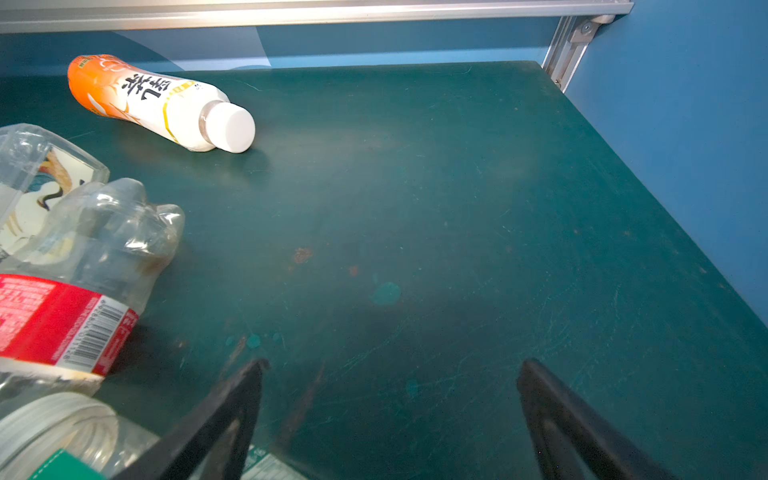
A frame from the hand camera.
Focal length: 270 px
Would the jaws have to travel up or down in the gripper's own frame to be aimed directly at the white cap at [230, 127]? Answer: up
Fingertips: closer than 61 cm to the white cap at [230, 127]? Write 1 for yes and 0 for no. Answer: 1
